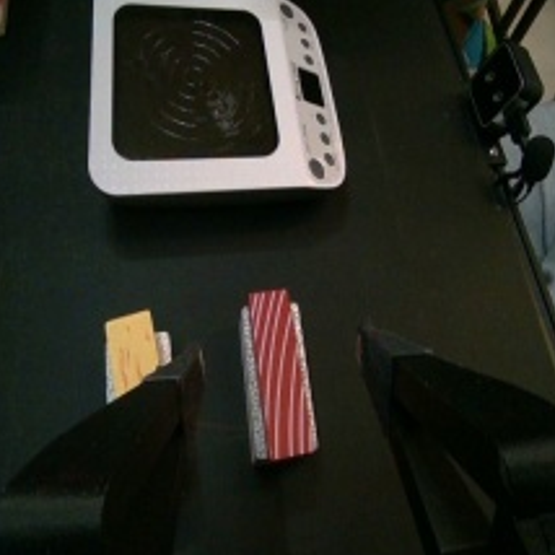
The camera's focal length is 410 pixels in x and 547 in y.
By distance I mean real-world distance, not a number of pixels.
Prompt: The spot at (247, 418) to the spot at (462, 154), how far? Round it.
Response: 9 inches

Prompt: what is distance of the spot at (29, 411) to the camera
Round it.
Response: 8 inches

Prompt: Please tell me the depth of the spot at (465, 156) as seen from the camera. Round it.
Response: 13 inches

Prompt: i need the depth for the spot at (462, 154)
Round it.
Response: 13 inches

Prompt: How far into the scene is the spot at (120, 35), counting from the camera? Round it.
Response: 10 inches

Prompt: Please estimate how far the spot at (465, 156) lies from the spot at (120, 35). Round it.
Response: 10 inches

